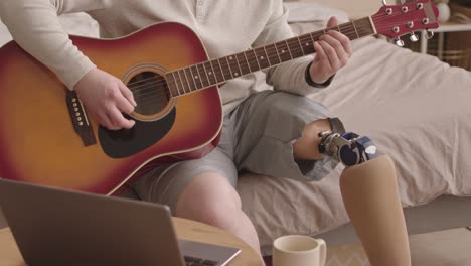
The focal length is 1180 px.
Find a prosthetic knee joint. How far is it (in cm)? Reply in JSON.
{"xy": [347, 147], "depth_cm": 281.5}
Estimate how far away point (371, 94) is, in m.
3.549
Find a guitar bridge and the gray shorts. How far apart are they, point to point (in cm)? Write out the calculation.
Guitar bridge: pixel (80, 119), depth ~ 281.3 cm
Gray shorts: pixel (249, 147), depth ~ 305.2 cm
Difference in the image plane ~ 41.3 cm
Depth difference = 305.2 - 281.3 = 23.9 cm
Straight-line distance = sqrt(difference in the image plane**2 + depth difference**2) = sqrt(41.3**2 + 23.9**2) = 47.7 cm
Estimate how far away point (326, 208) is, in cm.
303.3
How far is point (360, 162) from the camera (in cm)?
277.3
